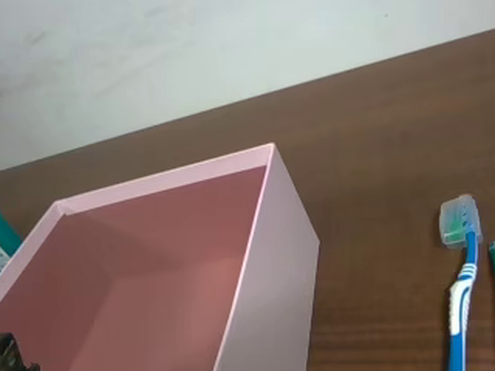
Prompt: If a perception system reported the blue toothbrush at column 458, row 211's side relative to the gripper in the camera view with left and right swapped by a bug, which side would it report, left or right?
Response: left

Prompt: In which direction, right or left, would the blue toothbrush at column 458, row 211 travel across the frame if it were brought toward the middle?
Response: left

